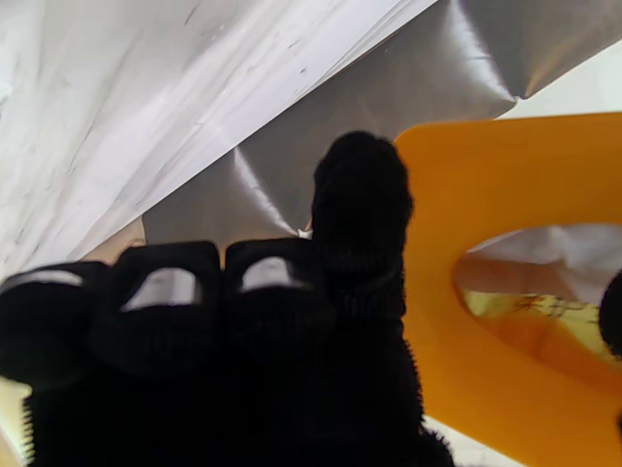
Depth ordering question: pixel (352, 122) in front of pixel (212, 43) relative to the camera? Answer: nope
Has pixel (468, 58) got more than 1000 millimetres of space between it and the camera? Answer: nope
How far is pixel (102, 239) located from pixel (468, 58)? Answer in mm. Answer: 637 millimetres
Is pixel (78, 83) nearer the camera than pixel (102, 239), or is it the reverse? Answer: pixel (78, 83)
